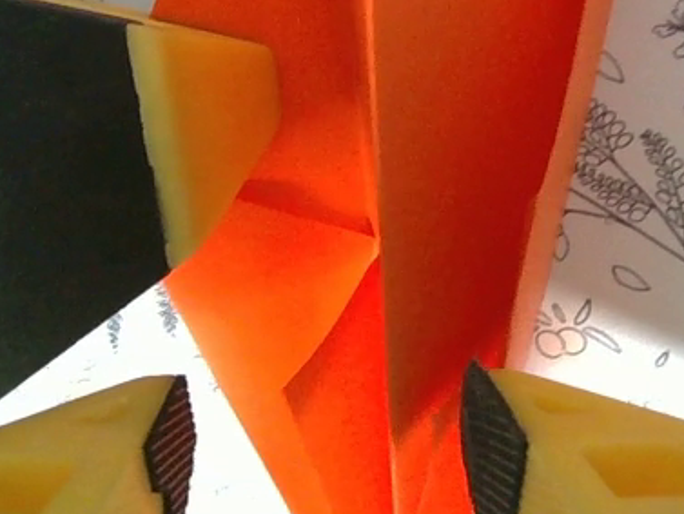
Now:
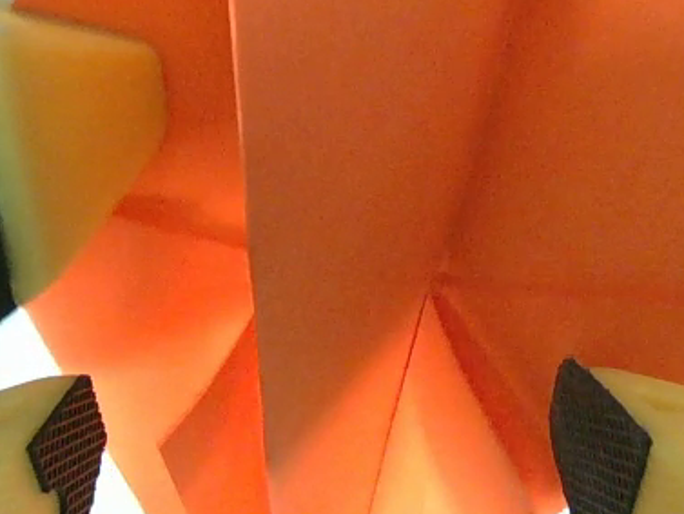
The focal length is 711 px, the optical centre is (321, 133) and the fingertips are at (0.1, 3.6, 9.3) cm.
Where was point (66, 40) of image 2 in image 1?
[206, 39]
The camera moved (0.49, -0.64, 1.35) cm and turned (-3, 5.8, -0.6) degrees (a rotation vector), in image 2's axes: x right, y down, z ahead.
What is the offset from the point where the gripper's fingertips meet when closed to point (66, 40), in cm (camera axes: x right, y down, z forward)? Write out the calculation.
In image 1: (206, 39)
Lens distortion: small
Without the rotation = (206, 39) rotated by (3, -5.8, 0.6) degrees = (131, -3)
Disparity in x = 131 - 66 = 65 px
Pixels from centre = 131 - 321 = -190 px
Depth = (focal length · move right - pixels from centre · move ahead) / disparity = (711 · 0.49 - (-190) · 1.35) / 65 = (348.39 - (-256.5)) / 65 = 604.89 / 65 = 9.3 cm
Right of the camera = (x - centre x) · depth / focal length = (66 - 321) · 9.3 / 711 = -3.3 cm
Down from the camera = (y - centre y) · depth / focal length = (40 - 133) · 9.3 / 711 = -1.2 cm
From the fingertips = (right, down, depth) - fingertips = (-3.3, -1.2, 9.3) - (0.1, 3.6, 9.3) = (-3.4, -4.8, 0.0) cm
Would closing now pinch that exact spot? no
